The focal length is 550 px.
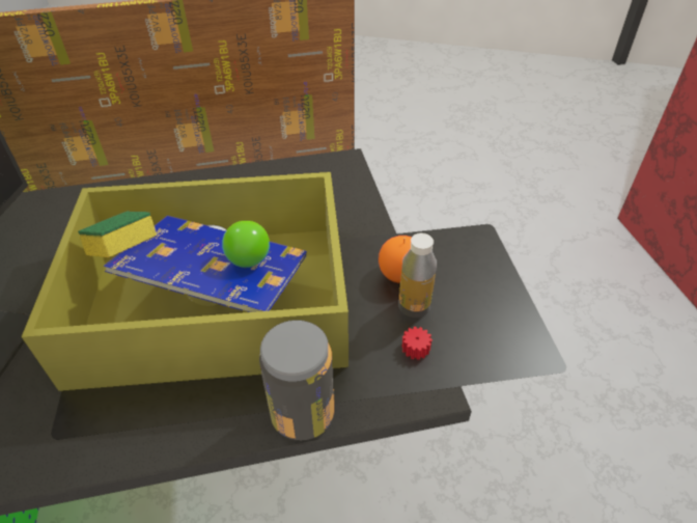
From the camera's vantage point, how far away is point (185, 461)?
2.216ft

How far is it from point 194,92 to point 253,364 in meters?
0.640

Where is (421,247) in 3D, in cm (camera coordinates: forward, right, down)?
(74.9, 10.0, -1.9)

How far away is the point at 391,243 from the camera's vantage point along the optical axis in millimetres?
857

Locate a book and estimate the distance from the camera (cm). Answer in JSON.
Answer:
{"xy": [206, 267], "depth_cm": 78.3}

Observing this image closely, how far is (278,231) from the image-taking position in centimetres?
96.6

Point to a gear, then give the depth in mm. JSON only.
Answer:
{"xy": [416, 342], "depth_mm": 774}

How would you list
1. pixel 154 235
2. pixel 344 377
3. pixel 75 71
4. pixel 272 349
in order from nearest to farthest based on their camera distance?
pixel 272 349, pixel 344 377, pixel 154 235, pixel 75 71

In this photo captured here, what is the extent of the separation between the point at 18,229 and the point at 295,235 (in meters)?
0.507

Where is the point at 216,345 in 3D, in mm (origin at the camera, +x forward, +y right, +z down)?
(710, -172, 109)

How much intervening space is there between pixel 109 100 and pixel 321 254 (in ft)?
1.826

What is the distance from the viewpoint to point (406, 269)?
778 millimetres

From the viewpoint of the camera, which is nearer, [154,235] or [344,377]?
[344,377]

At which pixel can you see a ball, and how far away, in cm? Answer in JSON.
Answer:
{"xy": [246, 244], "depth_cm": 75.3}

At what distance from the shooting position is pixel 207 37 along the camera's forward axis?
1051mm

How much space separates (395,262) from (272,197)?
0.778 feet

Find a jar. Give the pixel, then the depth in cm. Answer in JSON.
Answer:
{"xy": [298, 379], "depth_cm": 59.9}

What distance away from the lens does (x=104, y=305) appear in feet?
2.799

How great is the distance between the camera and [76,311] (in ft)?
2.609

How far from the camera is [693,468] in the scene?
1564 millimetres
